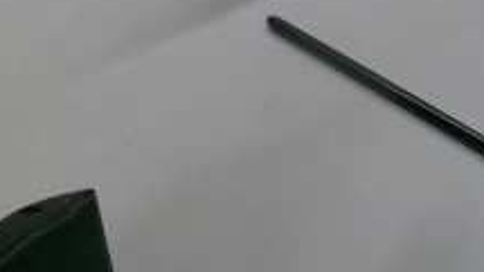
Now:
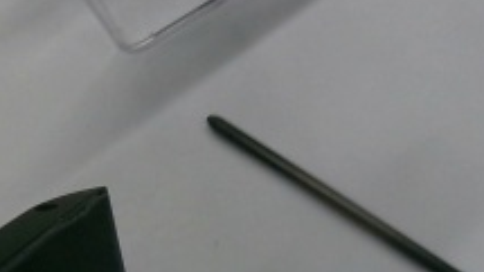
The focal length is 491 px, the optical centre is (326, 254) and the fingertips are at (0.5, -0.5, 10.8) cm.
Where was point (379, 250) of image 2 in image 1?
[420, 127]
